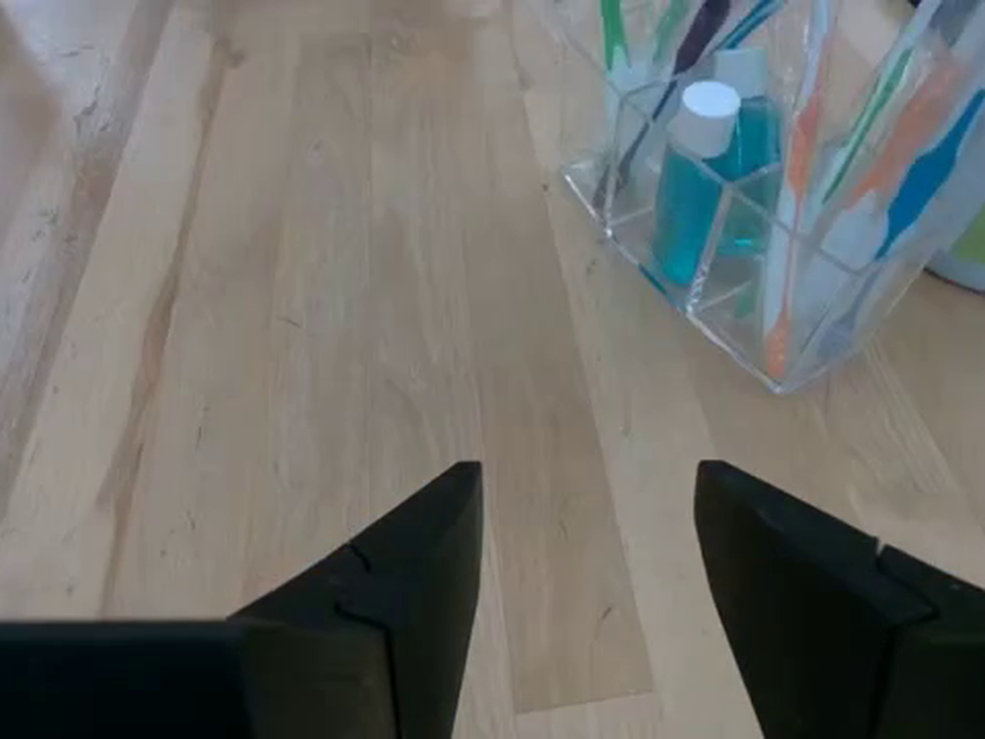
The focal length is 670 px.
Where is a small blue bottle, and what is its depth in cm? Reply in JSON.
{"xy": [700, 126], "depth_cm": 25.8}
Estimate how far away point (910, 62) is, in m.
0.246
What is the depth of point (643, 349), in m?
0.303
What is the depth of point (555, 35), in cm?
44.9
